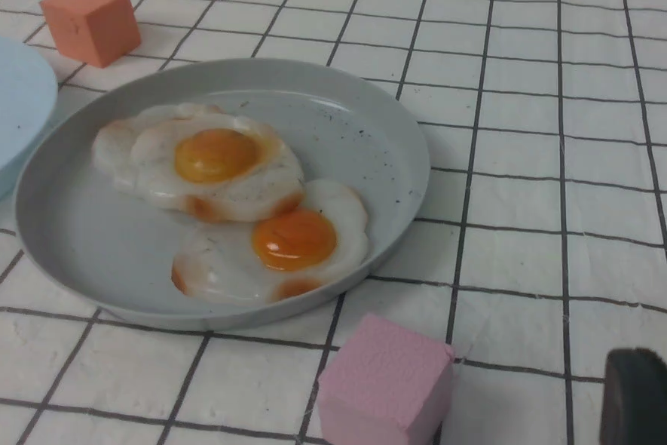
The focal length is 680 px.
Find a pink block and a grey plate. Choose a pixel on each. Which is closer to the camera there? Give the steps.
Pink block: pixel (387, 391), depth ≈ 22.1 cm
Grey plate: pixel (382, 139), depth ≈ 36.8 cm
Compare the depths: 22.1 < 36.8
Closer to the camera: pink block
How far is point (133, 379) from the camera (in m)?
0.262
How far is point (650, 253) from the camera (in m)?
0.316
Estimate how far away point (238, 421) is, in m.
0.250
